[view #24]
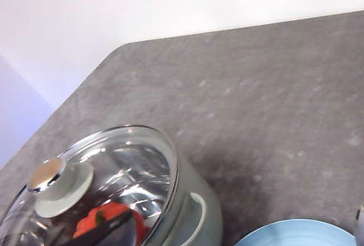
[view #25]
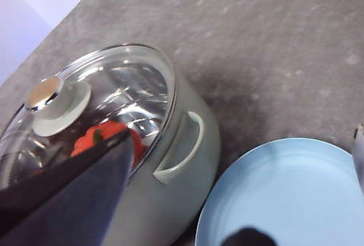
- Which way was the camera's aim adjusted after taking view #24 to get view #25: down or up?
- Down.
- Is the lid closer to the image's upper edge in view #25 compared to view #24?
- Yes.
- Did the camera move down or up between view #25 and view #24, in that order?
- Up.
